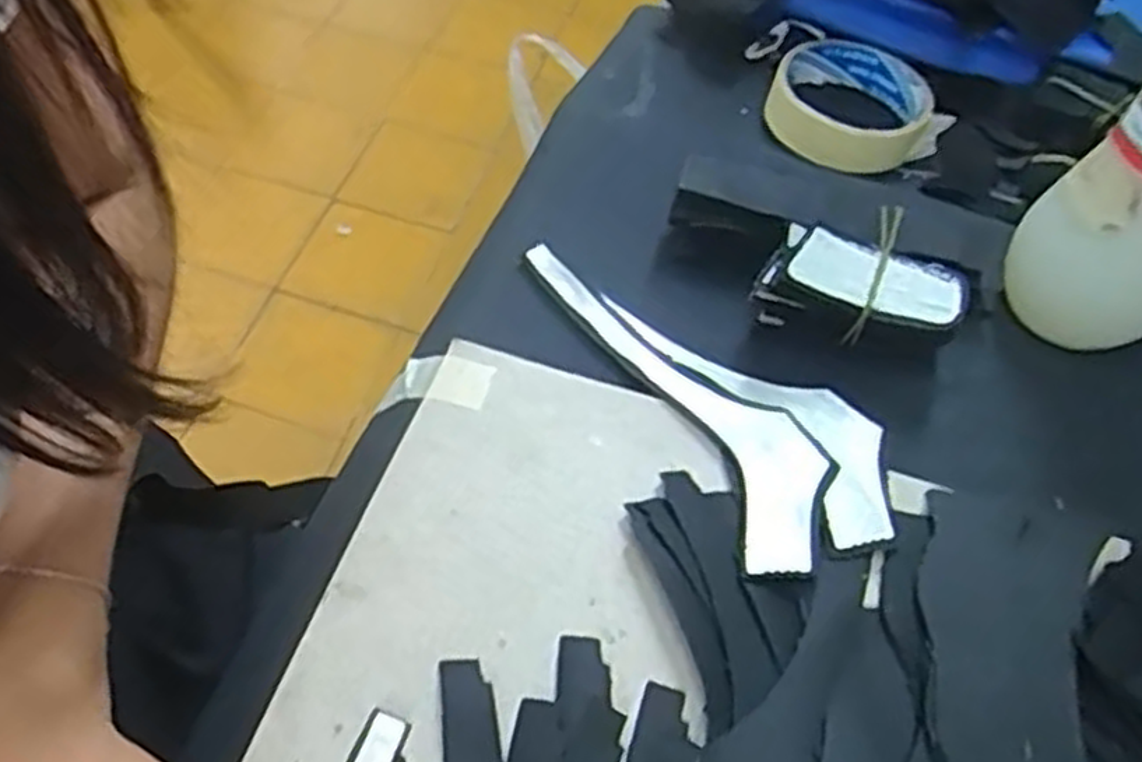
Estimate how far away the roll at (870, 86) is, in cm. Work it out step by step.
Edge pixels: (762, 119), (952, 119)
Actual size: about 10.5 cm
Size in the image = 952 - 762 = 190 px
Focal length: about 960 px
Depth = focal length * actual size / size in the image = 960 * 10.5 / 190 = 53.1 cm
